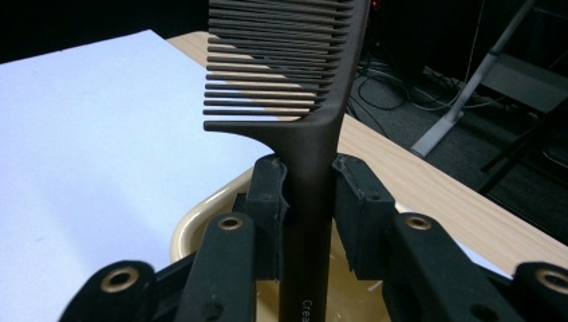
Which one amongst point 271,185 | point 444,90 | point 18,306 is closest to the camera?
point 271,185

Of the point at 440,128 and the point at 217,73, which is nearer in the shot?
the point at 217,73

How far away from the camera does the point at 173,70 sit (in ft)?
1.189

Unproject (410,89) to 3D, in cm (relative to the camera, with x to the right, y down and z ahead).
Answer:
(68.9, -38.6, 157.5)

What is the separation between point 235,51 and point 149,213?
0.176 metres

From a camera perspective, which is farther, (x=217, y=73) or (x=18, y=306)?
(x=18, y=306)

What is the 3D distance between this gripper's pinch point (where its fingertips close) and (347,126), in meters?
0.259

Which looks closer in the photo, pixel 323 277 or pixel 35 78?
pixel 323 277

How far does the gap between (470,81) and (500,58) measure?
0.131 m

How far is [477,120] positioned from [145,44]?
171.9 centimetres

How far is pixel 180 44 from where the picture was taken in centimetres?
42.3

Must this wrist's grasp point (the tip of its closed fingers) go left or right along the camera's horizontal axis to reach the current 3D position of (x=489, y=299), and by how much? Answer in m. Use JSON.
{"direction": "right", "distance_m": 0.025}

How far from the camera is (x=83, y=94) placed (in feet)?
1.020

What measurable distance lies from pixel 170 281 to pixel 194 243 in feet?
0.133

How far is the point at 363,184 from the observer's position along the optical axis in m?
0.082

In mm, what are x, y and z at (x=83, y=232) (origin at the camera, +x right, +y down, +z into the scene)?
(-144, 52, 208)

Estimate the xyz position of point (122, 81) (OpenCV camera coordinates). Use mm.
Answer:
(-186, -92, 335)

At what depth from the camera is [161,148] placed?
0.893ft

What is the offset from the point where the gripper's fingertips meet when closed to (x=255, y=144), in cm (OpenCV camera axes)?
(-3.7, -2.3, 17.9)

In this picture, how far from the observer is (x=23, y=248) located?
7.71 inches

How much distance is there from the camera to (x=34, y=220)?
210mm

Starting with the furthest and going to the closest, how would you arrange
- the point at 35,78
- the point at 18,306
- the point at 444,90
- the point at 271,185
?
1. the point at 444,90
2. the point at 35,78
3. the point at 18,306
4. the point at 271,185

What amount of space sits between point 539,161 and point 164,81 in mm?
990

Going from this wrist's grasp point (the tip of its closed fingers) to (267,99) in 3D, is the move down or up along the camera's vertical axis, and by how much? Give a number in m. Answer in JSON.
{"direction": "up", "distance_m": 0.026}

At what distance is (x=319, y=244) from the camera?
3.85 inches

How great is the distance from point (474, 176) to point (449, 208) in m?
1.202

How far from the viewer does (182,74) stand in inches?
14.14
